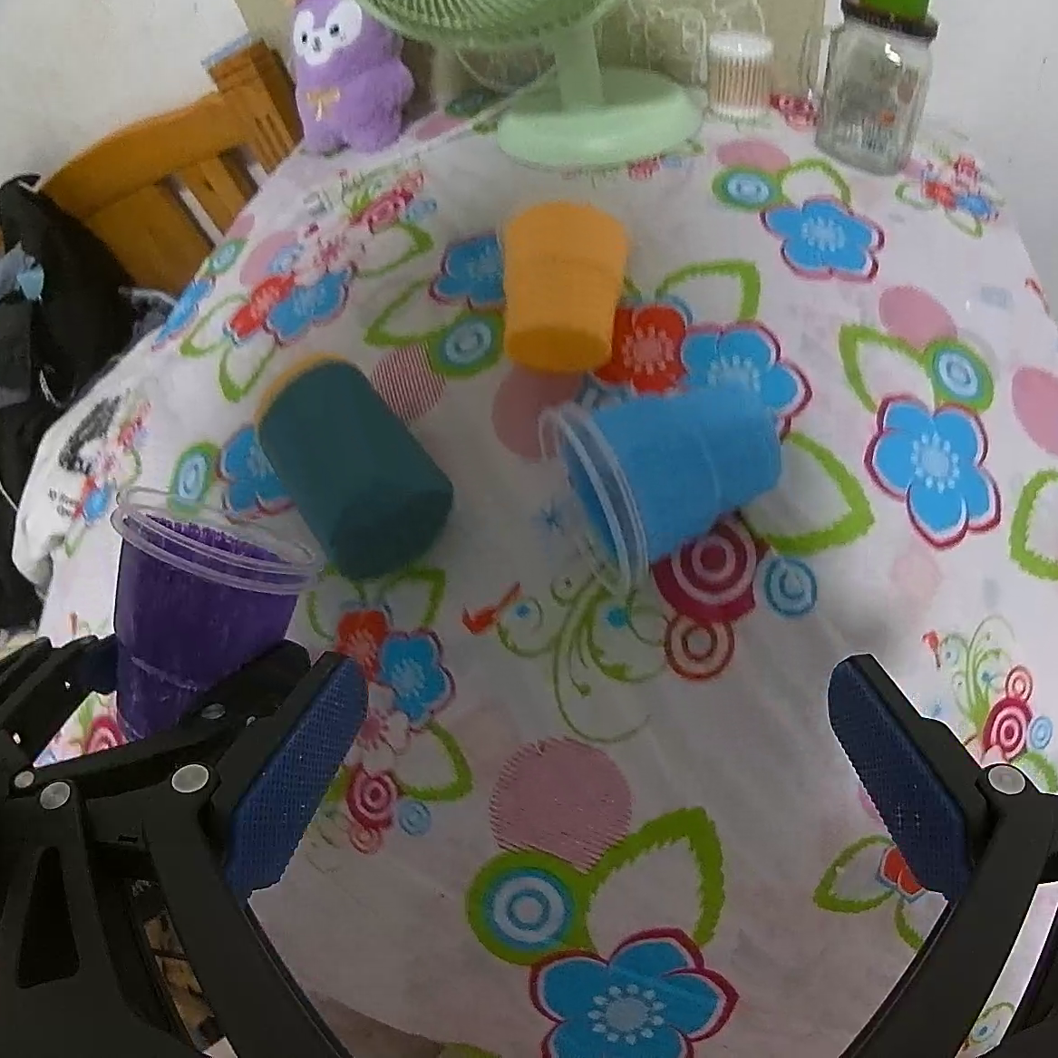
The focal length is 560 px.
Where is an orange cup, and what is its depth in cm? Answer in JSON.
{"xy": [561, 288], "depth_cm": 24.9}
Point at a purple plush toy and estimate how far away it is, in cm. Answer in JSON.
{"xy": [348, 62], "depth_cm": 35.3}
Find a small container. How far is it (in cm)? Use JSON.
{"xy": [738, 75], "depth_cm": 35.1}
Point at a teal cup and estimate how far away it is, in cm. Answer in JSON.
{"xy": [357, 470], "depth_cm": 22.1}
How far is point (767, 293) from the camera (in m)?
0.302
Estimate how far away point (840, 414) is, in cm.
26.4
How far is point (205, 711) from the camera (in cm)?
11.7
